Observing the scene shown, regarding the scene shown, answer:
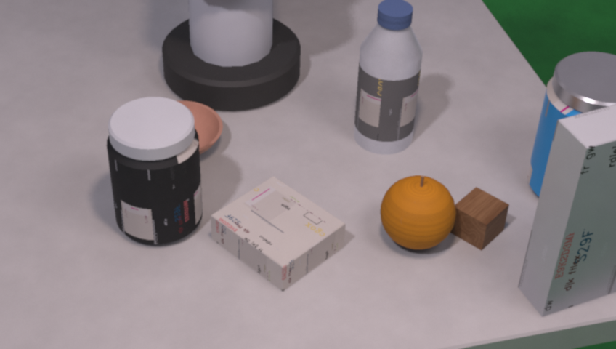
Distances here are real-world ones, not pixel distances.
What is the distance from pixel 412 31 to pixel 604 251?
0.253 m

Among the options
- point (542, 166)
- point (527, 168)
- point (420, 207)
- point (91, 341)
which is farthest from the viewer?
point (527, 168)

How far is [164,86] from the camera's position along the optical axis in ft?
3.282

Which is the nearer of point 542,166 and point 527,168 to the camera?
point 542,166

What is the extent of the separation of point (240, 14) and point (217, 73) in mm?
63

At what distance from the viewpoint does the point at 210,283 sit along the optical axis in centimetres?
79.7

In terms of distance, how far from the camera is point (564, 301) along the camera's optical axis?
0.779 meters

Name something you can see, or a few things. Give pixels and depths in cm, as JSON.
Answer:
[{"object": "block", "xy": [479, 218], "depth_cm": 82.2}, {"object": "jar", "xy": [155, 170], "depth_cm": 77.1}]

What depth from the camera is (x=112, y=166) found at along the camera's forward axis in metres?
0.788

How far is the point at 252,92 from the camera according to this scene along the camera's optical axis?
3.146 feet

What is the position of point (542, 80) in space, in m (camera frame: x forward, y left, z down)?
(2.208, -0.517, -0.207)

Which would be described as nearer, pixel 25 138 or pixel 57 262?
pixel 57 262

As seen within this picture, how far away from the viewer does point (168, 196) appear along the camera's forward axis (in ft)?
2.595

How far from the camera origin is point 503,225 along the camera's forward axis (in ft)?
2.787

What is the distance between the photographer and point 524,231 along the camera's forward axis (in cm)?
85.4

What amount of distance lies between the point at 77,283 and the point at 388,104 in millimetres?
310

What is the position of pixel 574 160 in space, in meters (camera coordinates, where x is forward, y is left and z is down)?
(0.689, -0.183, -0.010)

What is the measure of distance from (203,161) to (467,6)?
39.7cm
